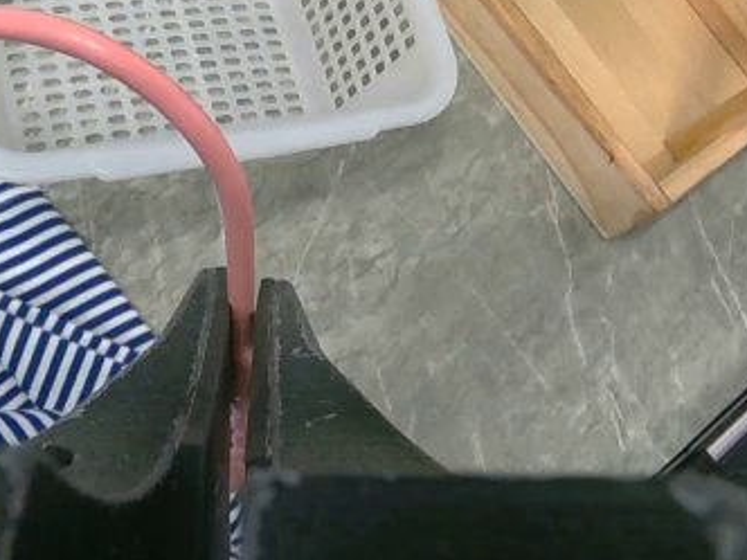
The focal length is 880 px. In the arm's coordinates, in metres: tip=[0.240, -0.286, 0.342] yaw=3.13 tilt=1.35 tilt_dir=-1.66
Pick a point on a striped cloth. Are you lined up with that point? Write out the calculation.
Striped cloth: at (1, 329)
Going straight down, the gripper lands at: (51, 504)
Gap right in the picture ≈ -0.036 m
Gap up in the picture ≈ 0.079 m
Picture right, in the arm's axes = (cos(yaw), sin(yaw)) = (cos(3.13), sin(3.13)) = (-1.000, 0.012)
Picture up, in the arm's axes = (-sin(yaw), cos(yaw)) = (-0.012, -1.000)
Move = gap right * picture right + gap up * picture up = -0.036 * (-1.000, 0.012) + 0.079 * (-0.012, -1.000) = (0.035, -0.079) m
New position = tip + move = (0.240, -0.286) + (0.035, -0.079) = (0.275, -0.365) m
Length of the move = sqrt(0.035^2 + (-0.079)^2) = 0.086 m
Lined up (within 0.02 m)? 0.086 >= 0.02, so no
